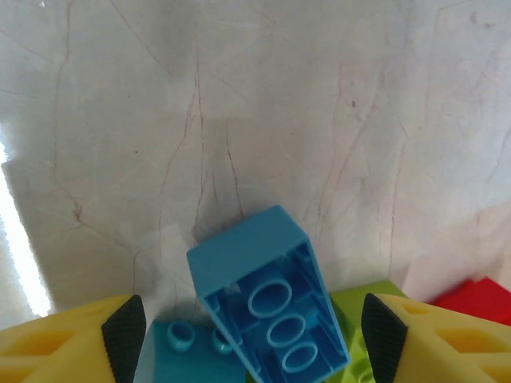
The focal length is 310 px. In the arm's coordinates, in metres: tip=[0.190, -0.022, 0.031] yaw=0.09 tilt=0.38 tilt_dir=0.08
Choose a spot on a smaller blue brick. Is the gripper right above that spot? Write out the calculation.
Smaller blue brick: pixel (185, 345)
Spot straight below the gripper: (253, 311)
Gap right in the picture: about -0.019 m
Gap up in the picture: about -0.015 m
Picture right, in the arm's axes = (cos(yaw), sin(yaw)) = (cos(0.09), sin(0.09)) = (0.996, 0.090)
Picture up, in the arm's axes = (-sin(yaw), cos(yaw)) = (-0.090, 0.996)
Move = gap right * picture right + gap up * picture up = -0.019 * (0.996, 0.090) + (-0.015) * (-0.090, 0.996) = (-0.018, -0.017) m
New position = tip + move = (0.190, -0.022) + (-0.018, -0.017) = (0.172, -0.039) m
Distance to move = sqrt((-0.018)^2 + (-0.017)^2) = 0.025 m
Lined up (within 0.02 m)? 0.025 >= 0.02, so no
